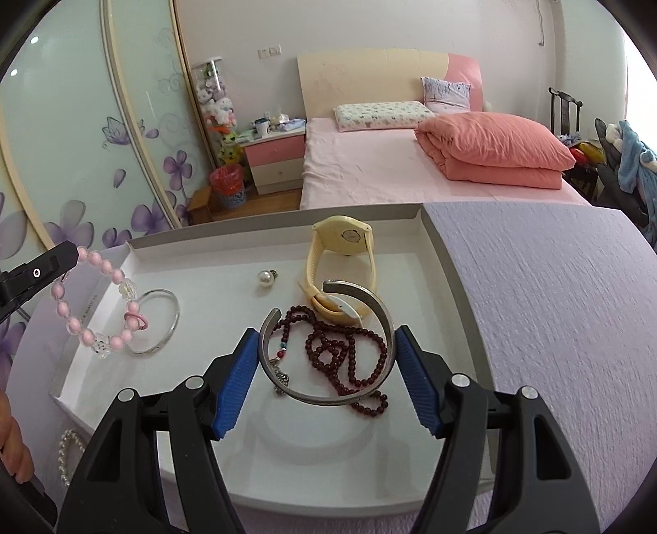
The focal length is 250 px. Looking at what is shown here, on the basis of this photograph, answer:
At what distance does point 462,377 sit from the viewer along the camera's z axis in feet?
0.234

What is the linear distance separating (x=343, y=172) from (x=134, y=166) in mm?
1141

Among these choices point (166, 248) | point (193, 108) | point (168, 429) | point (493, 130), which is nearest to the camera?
point (168, 429)

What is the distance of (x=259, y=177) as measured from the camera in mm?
1751

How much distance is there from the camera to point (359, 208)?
20.6 centimetres

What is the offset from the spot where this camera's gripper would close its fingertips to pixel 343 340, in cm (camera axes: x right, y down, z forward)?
(0.8, 0.9, 2.3)

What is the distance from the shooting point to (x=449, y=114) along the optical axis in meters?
0.923

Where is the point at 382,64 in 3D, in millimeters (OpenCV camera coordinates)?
(405, -1486, 1394)

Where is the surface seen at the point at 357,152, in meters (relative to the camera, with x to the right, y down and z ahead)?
(0.146, -0.558, 1.144)

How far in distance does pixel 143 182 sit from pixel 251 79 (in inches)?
44.42

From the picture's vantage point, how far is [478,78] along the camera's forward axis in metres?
1.352

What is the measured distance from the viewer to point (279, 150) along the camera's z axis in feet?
5.288

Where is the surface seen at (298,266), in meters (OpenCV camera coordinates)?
(-0.024, 0.000, 0.208)

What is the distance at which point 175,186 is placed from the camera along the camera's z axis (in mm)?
1401

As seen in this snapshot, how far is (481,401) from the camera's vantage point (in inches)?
2.31

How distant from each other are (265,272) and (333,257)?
0.188ft

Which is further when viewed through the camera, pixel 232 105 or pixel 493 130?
pixel 232 105

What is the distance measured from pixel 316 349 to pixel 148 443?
11.4cm

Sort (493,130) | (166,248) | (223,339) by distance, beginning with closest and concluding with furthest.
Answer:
(223,339), (166,248), (493,130)

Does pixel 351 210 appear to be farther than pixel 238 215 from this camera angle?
No

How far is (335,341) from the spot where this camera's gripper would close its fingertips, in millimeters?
25

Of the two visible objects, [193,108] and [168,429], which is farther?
[193,108]

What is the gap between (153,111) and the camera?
1.067 metres

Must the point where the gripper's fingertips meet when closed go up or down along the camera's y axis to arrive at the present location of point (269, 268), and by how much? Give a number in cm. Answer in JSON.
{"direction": "up", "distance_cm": 3.5}

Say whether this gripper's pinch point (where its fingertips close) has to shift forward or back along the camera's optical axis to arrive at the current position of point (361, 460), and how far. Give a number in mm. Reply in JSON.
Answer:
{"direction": "back", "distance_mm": 28}

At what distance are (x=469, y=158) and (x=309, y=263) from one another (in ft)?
2.934

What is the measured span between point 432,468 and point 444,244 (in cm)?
14.0
